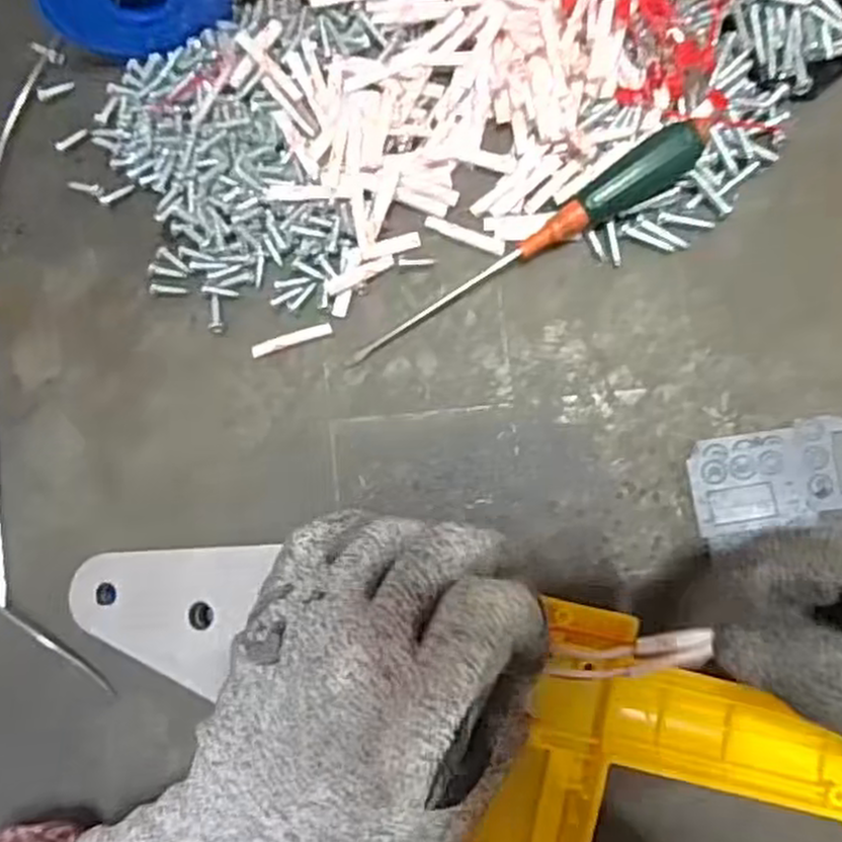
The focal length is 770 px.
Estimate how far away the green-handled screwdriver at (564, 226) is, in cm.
28.0
